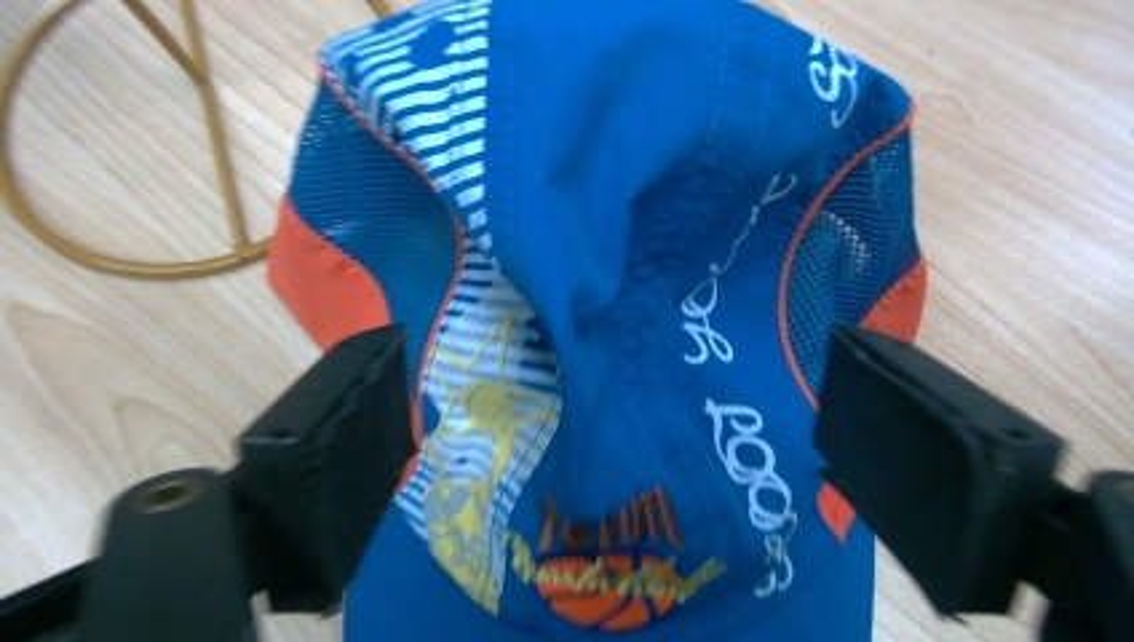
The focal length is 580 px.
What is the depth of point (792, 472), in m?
0.121
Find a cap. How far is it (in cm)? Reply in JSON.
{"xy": [600, 193], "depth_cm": 9.9}
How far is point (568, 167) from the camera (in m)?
0.097
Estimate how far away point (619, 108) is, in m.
0.100
